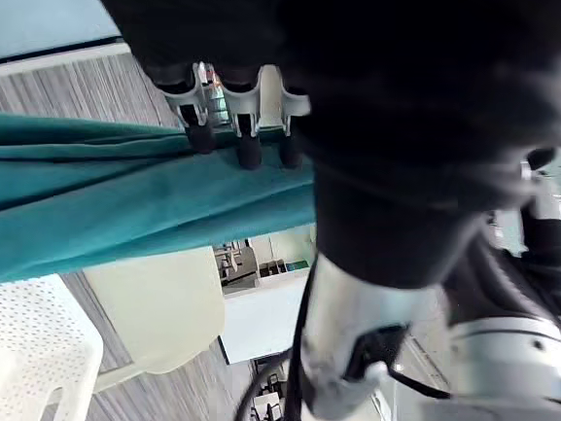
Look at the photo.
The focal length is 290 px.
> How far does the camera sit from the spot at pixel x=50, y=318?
40.3 centimetres
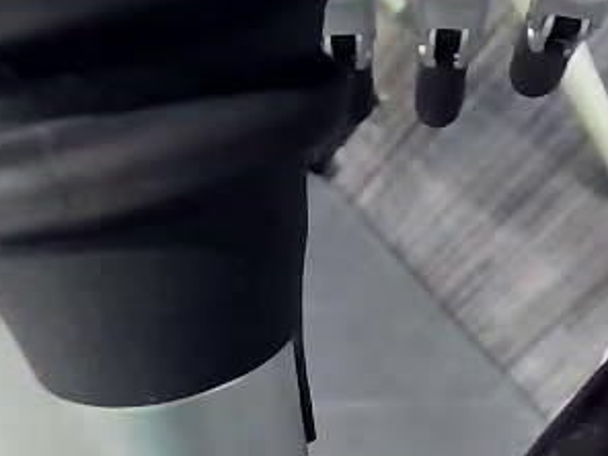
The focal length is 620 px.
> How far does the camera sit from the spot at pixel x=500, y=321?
64.3 centimetres
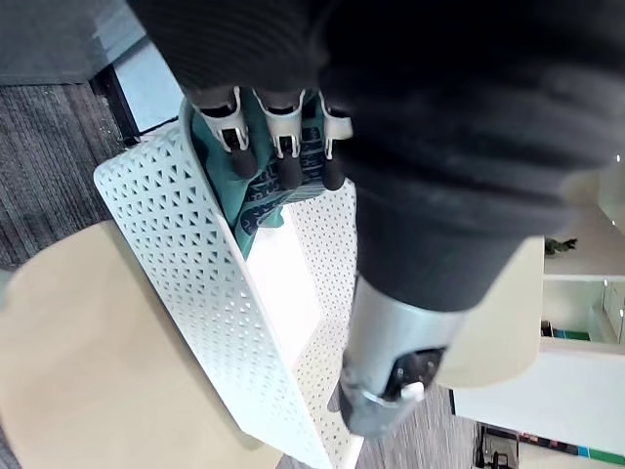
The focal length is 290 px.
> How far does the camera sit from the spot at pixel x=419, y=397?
9.9 centimetres
